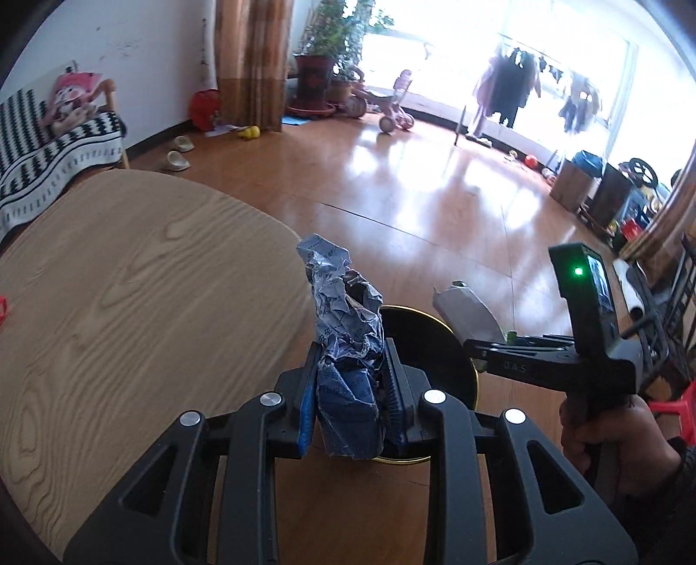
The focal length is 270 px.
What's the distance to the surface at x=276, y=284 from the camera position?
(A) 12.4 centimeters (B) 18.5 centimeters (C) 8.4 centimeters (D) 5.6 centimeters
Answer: B
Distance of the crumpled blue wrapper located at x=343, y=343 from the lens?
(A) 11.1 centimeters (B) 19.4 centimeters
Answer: A
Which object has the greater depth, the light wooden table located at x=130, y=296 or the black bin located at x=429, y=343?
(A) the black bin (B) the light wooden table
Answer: A
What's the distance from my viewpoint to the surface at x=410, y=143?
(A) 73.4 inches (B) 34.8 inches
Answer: A
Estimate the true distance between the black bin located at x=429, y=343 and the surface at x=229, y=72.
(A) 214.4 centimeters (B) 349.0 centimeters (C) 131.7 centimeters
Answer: A
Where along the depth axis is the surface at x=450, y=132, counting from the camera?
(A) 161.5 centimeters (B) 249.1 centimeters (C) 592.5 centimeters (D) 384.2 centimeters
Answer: B
